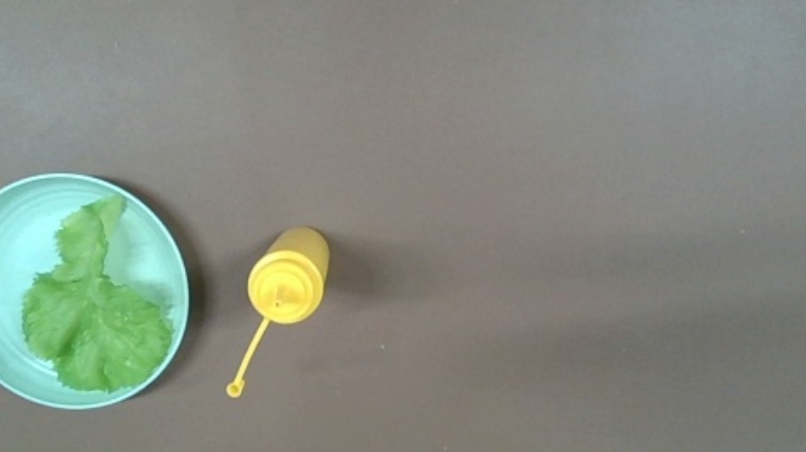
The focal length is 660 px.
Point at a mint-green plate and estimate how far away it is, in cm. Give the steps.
Pixel: (4, 245)
Opposite edges: (17, 393), (120, 187)
Size in pixels = sqrt((120 - 17)^2 + (393 - 187)^2) = 230 px
True size: about 20.0 cm
Distance = focal length * true size / size in pixels = 660 * 20.0 / 230 = 57.4 cm
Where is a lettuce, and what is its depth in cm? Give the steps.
Pixel: (106, 339)
Opposite edges: (59, 229), (119, 388)
Size in pixels = sqrt((119 - 59)^2 + (388 - 229)^2) = 170 px
True size: about 14.3 cm
Distance = focal length * true size / size in pixels = 660 * 14.3 / 170 = 55.5 cm
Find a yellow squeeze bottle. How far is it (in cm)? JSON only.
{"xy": [286, 279], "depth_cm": 41.1}
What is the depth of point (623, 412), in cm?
57.7
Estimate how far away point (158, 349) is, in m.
0.552
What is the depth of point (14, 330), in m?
0.562
